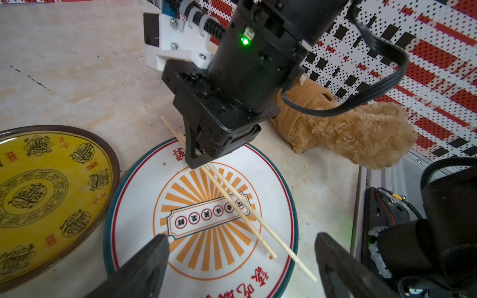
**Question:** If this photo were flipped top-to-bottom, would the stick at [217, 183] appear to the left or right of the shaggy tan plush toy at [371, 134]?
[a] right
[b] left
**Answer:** b

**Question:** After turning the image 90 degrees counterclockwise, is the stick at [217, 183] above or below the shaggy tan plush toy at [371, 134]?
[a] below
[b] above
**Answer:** a

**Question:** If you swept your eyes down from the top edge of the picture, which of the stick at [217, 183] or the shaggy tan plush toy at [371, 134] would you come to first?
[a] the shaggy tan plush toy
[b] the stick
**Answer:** a

